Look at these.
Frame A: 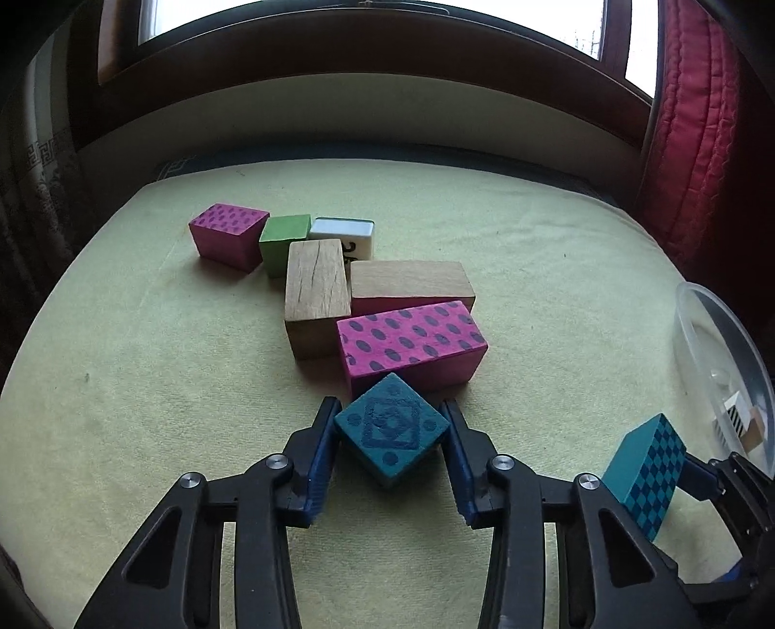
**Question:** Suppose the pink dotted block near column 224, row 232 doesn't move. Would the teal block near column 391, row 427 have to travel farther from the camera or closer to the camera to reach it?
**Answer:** farther

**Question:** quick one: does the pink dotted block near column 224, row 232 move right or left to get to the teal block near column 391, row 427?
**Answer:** right

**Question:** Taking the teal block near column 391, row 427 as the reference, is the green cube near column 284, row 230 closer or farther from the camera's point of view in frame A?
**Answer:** farther

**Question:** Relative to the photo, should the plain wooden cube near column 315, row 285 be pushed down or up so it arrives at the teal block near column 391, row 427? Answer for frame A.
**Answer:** down

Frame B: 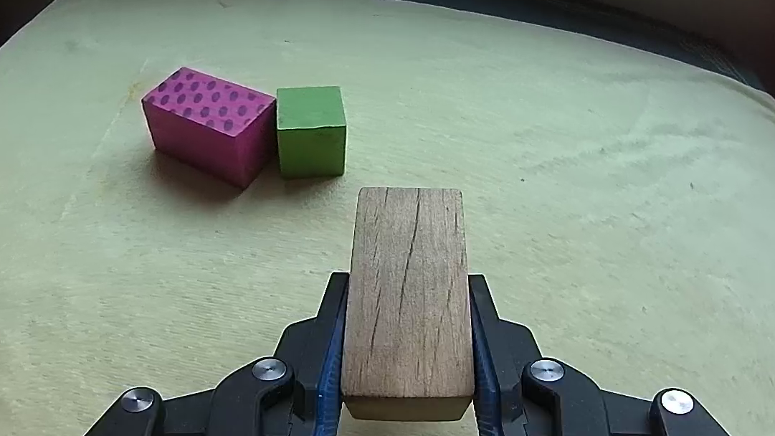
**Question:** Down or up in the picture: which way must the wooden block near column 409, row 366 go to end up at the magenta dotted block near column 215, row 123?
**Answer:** up

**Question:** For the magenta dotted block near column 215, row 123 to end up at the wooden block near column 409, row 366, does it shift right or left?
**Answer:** right

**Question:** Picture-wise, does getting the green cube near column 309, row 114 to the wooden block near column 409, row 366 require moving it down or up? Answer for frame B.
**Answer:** down

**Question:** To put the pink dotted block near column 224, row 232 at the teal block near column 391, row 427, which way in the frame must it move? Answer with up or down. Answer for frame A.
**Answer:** down

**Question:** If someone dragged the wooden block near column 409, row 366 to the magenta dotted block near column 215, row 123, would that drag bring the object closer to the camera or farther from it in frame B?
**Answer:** farther

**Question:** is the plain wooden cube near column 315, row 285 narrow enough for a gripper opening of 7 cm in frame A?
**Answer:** yep

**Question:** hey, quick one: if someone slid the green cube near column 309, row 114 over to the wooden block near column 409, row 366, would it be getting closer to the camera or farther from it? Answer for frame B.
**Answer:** closer

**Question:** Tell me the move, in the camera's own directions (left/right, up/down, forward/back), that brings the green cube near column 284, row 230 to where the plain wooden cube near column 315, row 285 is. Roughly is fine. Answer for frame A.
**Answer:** right: 3 cm / down: 4 cm / back: 3 cm

